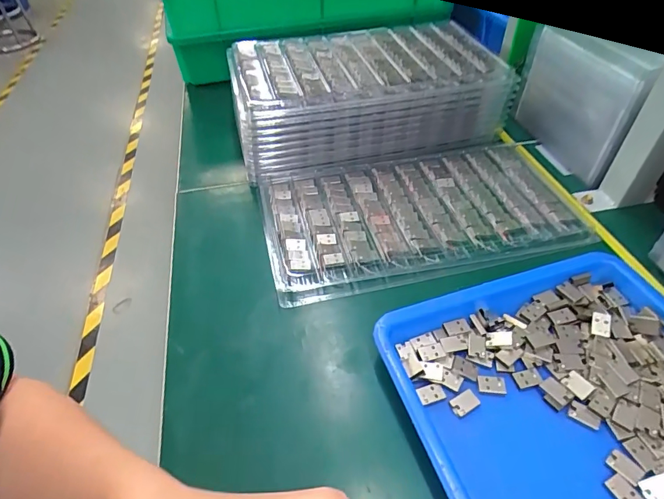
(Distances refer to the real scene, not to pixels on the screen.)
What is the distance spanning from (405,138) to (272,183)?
0.515ft

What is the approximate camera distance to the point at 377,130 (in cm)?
45.7

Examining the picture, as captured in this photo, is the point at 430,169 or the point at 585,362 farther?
the point at 430,169

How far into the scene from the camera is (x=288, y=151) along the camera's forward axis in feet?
1.491

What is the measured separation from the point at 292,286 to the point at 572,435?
22.0 cm

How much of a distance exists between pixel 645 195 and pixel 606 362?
0.217m

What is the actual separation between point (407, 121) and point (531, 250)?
189 millimetres

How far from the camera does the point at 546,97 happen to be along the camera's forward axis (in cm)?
54.0

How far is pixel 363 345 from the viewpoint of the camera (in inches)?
12.51

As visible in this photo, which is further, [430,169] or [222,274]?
[430,169]

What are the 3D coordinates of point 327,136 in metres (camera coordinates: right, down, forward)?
(-0.005, -0.120, 0.450)

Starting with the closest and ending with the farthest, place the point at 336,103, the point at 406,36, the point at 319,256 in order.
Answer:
the point at 319,256 → the point at 336,103 → the point at 406,36

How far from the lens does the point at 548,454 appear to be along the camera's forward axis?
26.1 centimetres

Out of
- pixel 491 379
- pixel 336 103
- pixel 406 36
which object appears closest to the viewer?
pixel 491 379

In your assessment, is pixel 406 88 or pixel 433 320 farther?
pixel 406 88

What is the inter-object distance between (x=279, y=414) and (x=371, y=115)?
0.306 meters

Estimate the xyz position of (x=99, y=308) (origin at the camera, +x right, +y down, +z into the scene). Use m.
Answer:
(-0.689, 0.175, 1.259)

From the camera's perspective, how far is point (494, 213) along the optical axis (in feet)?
1.334

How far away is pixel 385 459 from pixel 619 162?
352 millimetres

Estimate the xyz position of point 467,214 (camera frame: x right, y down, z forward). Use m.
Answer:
(0.130, -0.034, 0.409)

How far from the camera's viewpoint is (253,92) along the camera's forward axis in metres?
0.445

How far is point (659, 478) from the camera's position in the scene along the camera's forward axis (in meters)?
0.244

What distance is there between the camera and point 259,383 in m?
0.299
